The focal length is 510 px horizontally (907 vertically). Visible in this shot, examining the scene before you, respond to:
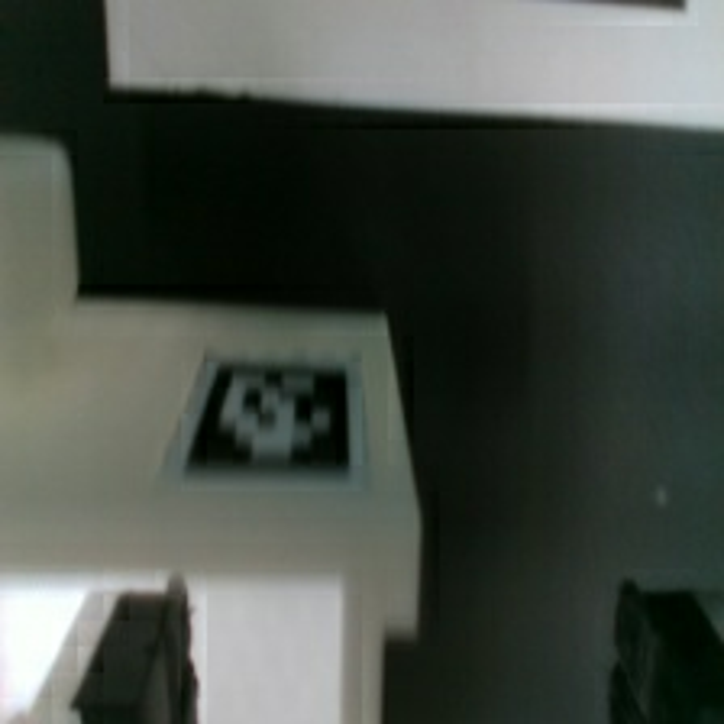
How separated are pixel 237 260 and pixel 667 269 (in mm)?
91

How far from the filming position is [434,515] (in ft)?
0.384

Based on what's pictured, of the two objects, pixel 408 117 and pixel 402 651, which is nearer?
pixel 408 117

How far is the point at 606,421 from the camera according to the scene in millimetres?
114

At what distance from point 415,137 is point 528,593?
0.066 metres

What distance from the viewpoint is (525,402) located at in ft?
0.372

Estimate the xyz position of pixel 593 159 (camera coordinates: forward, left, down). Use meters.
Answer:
(0.104, -0.046, -0.023)

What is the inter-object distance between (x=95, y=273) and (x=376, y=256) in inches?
2.24

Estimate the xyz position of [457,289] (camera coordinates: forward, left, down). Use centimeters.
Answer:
(10.8, -1.9, -0.8)

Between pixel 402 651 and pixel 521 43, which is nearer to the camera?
pixel 521 43

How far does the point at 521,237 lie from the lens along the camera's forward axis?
106mm

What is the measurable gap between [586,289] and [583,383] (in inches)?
0.47

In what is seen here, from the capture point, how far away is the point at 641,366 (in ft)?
0.370

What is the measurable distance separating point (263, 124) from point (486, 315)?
0.051 metres

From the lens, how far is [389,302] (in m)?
0.108

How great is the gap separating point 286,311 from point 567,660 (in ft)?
0.267

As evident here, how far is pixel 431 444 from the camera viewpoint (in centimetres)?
11.4

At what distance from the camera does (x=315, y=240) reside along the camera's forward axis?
105 mm

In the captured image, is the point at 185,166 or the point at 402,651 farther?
the point at 402,651

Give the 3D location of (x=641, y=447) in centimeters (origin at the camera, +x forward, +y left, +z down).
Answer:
(11.6, -6.2, 1.2)

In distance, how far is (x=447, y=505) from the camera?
0.117 meters
